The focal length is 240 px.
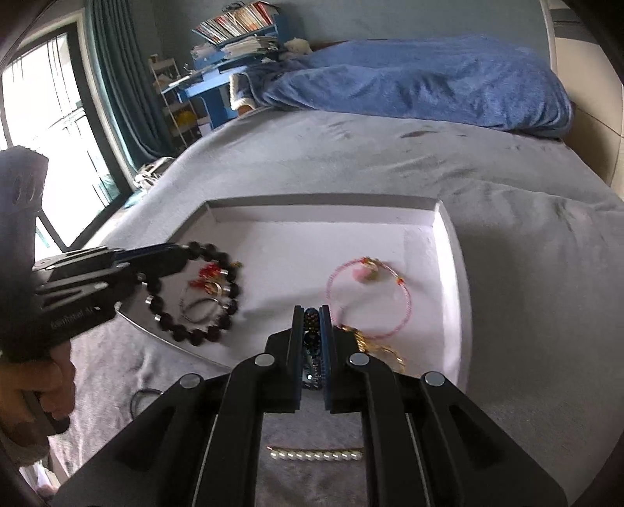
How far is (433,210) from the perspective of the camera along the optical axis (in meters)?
0.217

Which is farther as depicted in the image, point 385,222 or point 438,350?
point 385,222

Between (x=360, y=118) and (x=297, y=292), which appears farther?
(x=360, y=118)

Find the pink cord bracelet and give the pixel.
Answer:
(367, 296)

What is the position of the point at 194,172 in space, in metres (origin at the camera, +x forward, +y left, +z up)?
(0.508, 0.277, 0.202)

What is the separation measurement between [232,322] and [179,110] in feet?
7.380

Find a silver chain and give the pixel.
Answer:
(316,455)

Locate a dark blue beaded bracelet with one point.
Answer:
(312, 347)

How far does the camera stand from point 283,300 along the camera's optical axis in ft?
0.675

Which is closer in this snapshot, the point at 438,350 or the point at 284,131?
the point at 438,350

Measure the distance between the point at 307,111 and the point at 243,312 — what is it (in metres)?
0.854

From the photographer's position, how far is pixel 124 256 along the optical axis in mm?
130

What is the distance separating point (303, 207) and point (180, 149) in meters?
2.089

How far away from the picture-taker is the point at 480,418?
44 mm

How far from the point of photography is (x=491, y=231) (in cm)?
21.8

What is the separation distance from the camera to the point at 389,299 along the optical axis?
18.6cm

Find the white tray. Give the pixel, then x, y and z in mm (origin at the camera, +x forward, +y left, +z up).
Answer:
[454,250], at (168, -117, 4)

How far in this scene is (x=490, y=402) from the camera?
105 mm

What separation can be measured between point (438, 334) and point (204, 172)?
546 mm

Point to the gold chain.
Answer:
[374, 347]

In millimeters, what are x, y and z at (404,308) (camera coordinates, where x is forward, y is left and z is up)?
(177, -75, -42)

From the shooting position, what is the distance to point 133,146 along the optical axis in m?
1.373

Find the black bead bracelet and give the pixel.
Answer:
(213, 296)
